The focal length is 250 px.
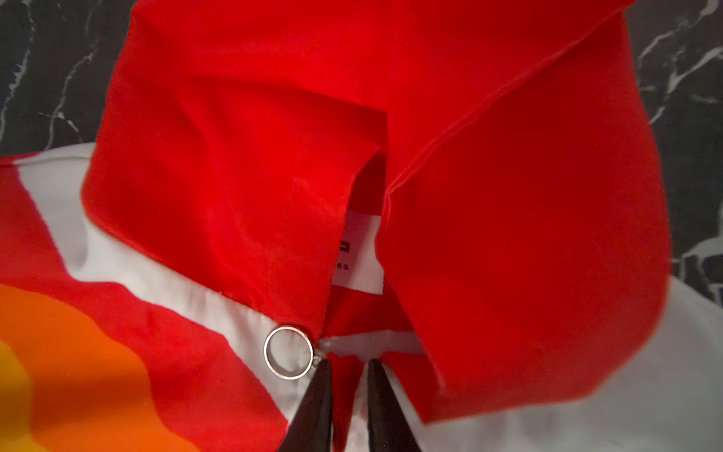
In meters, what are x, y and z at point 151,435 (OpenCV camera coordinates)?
(-0.084, 0.081, 0.105)

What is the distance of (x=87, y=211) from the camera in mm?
90

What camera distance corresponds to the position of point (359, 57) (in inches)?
3.65

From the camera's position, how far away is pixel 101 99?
12.1 cm

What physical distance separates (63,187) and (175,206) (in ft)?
0.19

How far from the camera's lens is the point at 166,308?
0.339 feet

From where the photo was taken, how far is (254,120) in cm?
9.6

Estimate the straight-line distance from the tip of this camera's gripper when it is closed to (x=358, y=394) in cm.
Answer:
0.7

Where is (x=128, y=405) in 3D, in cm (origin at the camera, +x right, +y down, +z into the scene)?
(-9.3, 6.9, 10.5)

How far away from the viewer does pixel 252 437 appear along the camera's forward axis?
103 millimetres

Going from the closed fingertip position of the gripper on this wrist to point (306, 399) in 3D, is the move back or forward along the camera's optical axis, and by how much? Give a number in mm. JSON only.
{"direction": "back", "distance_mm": 25}

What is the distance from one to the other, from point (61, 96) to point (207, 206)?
103mm

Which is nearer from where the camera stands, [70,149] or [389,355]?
[389,355]

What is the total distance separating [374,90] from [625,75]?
0.09 meters

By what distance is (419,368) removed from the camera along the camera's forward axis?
0.09 meters

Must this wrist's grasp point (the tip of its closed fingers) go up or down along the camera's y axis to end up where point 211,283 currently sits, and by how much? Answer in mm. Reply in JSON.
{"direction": "up", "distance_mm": 30}

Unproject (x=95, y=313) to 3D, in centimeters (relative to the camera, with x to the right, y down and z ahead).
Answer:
(-10.5, 3.2, 10.3)

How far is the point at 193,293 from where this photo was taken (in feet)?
0.34

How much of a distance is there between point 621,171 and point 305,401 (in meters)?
0.13

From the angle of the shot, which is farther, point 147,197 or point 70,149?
point 70,149

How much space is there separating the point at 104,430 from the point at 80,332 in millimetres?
39

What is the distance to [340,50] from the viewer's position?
94 mm

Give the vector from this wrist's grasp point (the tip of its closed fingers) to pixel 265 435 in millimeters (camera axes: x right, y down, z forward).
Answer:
(-36, 28, 7)

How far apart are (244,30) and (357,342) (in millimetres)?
121
